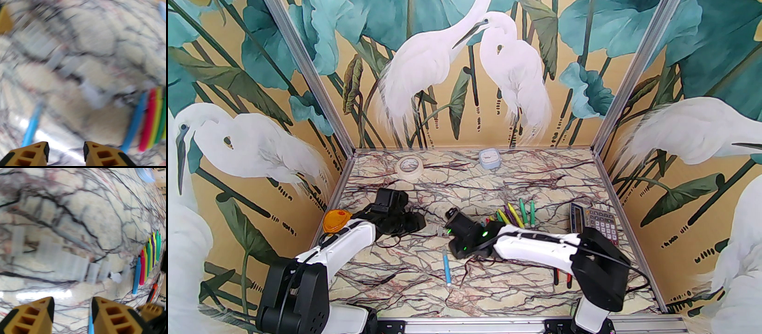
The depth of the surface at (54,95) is 163 mm.
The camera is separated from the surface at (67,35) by 180 mm.
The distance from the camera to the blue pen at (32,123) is 142 mm.
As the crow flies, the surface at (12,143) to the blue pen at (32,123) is 73 mm.
